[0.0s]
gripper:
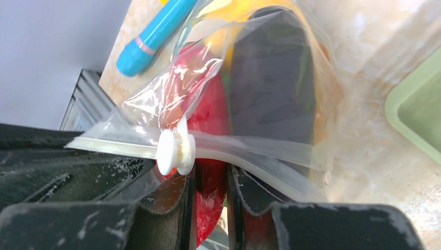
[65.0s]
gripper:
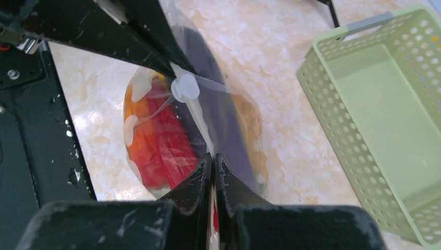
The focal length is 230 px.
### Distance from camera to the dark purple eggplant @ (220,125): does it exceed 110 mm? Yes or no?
Yes.

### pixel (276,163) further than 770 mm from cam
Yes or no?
No.

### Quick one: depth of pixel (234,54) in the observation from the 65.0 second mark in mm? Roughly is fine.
382 mm.

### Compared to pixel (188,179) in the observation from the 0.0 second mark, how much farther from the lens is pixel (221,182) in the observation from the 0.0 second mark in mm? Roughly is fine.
20 mm.

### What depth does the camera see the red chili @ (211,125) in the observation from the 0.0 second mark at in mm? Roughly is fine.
112 mm.

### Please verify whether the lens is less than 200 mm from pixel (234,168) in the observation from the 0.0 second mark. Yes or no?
Yes.

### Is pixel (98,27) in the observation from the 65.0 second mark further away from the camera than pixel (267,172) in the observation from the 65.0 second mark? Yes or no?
No.

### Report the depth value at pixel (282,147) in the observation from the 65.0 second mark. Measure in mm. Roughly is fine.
348 mm.

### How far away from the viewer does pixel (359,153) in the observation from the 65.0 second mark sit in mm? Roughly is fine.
297 mm.

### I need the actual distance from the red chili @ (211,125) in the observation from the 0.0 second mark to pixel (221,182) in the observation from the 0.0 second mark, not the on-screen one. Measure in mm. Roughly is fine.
31 mm.

